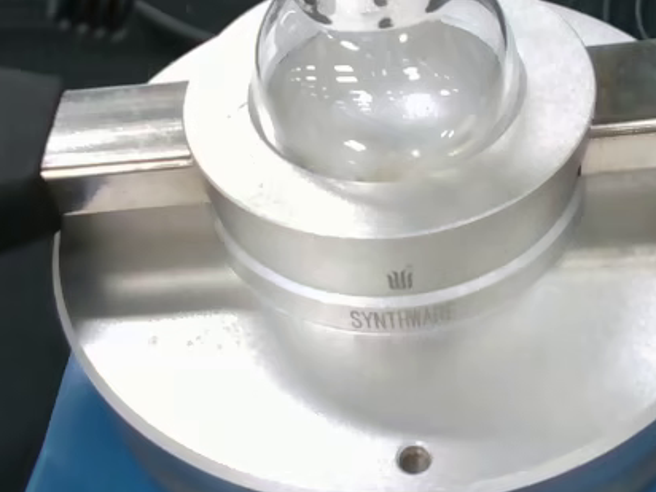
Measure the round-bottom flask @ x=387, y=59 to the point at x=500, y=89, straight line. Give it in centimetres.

2.2 cm

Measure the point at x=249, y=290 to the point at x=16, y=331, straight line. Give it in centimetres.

14.2 cm

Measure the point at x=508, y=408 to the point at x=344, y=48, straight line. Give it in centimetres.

6.8 cm

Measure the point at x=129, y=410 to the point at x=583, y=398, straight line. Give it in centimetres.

8.0 cm

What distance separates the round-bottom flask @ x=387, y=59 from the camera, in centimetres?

16.3 cm

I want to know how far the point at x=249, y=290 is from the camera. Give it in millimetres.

189 mm

